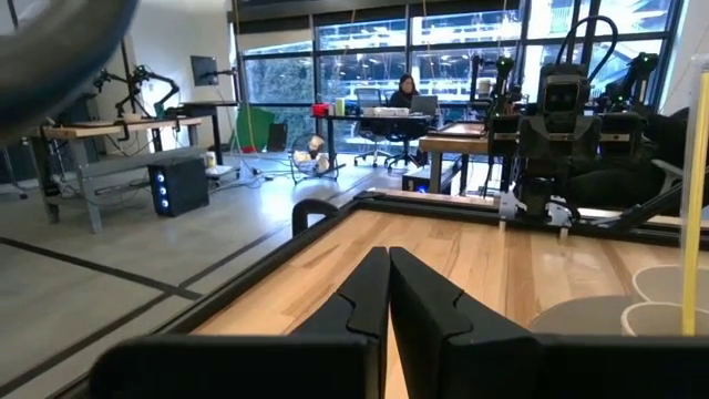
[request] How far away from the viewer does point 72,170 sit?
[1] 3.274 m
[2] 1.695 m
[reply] 1
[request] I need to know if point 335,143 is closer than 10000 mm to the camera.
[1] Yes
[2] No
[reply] 1
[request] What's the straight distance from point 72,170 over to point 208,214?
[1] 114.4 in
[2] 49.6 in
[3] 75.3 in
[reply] 2
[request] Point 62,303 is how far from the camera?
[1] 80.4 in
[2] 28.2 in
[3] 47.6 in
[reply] 1
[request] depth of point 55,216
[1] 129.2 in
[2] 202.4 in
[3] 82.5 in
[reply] 1
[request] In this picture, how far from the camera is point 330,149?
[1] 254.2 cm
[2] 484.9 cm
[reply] 2
